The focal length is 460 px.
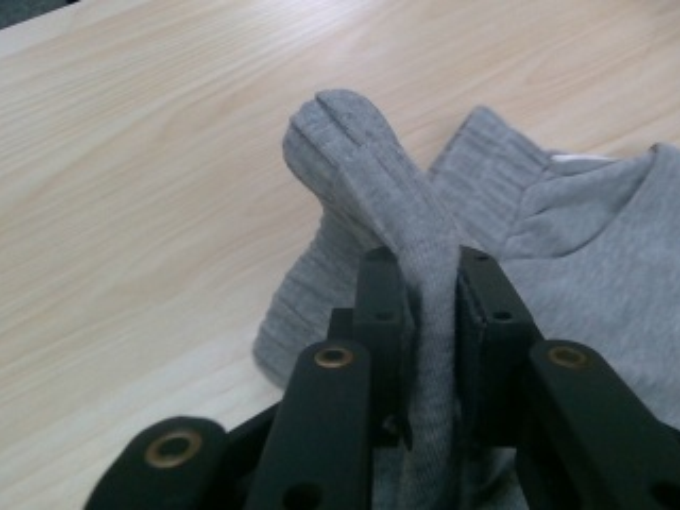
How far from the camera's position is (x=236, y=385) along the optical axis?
0.650 ft

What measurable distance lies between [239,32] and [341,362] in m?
0.249

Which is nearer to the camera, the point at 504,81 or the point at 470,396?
the point at 470,396

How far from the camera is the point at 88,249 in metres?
0.224

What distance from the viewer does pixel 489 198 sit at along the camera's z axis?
0.689ft

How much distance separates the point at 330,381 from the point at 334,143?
6.7cm

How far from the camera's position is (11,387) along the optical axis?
0.669 feet

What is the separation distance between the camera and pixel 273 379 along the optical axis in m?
0.187

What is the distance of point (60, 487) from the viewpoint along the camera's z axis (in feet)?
0.622

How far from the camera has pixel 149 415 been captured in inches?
7.73

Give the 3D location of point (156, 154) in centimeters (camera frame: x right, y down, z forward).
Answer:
(-9.2, -5.1, 24.1)

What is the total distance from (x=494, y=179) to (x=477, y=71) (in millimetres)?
76

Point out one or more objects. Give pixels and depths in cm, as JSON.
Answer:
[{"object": "ribbed waistband", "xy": [385, 181], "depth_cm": 11.3}]

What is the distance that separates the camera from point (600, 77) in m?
0.244

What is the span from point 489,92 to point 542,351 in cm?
20.8

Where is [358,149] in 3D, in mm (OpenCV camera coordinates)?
(5, -26, 116)

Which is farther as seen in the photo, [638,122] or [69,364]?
[638,122]

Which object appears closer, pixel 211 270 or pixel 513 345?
pixel 513 345
